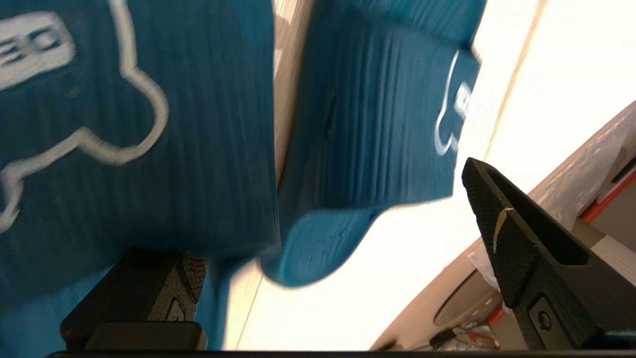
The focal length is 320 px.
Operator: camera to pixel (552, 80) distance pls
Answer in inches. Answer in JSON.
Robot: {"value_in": 11.3}
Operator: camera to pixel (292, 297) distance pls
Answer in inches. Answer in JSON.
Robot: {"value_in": 10.7}
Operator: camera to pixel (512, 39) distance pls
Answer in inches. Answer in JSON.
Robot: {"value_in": 8.5}
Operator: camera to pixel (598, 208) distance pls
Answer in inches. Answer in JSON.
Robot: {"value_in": 34.5}
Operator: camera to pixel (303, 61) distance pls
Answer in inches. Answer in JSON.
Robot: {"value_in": 5.6}
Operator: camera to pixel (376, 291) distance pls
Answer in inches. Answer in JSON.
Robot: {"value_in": 14.9}
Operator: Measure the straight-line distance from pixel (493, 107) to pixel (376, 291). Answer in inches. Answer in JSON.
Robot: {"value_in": 9.3}
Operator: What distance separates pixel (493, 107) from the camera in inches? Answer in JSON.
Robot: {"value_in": 10.1}
